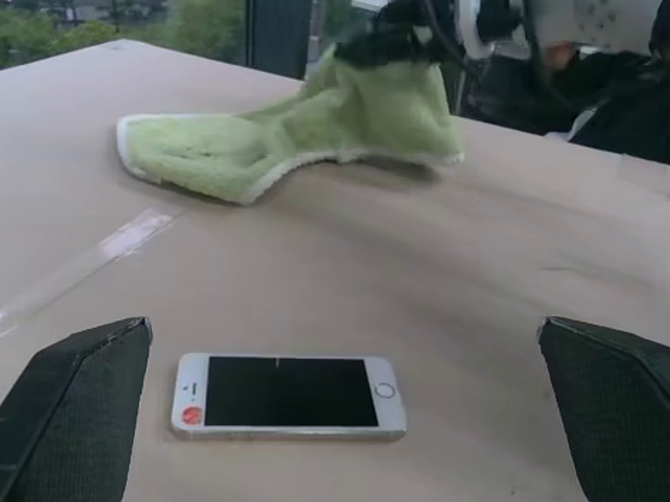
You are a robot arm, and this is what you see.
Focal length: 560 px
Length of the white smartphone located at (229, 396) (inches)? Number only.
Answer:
4.5
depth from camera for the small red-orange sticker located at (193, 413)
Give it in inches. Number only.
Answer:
10.7
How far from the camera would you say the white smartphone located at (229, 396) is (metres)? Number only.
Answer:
0.282
